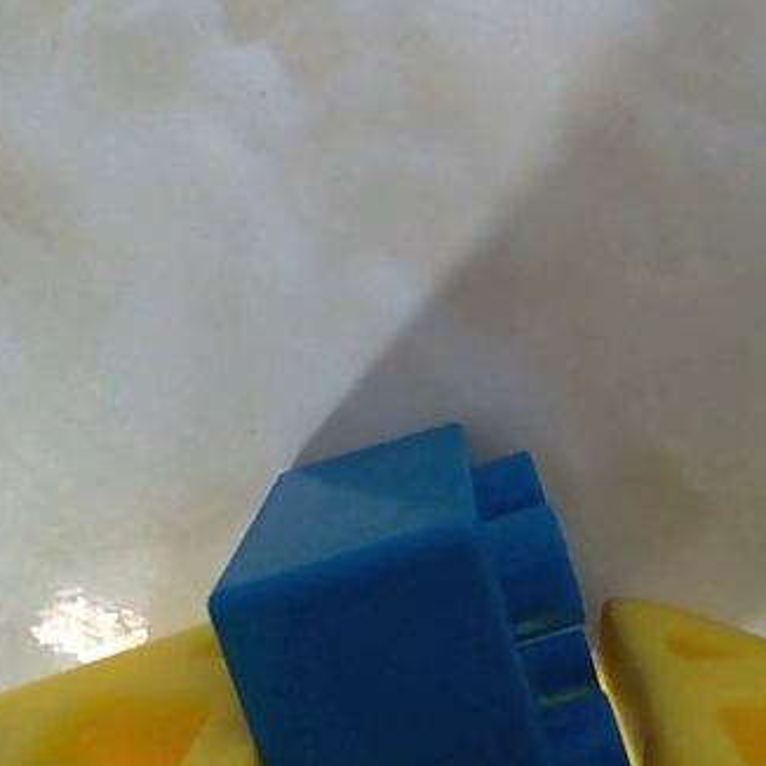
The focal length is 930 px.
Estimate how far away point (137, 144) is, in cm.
9.0
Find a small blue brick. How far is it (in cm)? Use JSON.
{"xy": [395, 602], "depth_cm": 6.1}
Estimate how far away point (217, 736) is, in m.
0.07
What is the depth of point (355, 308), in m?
0.09
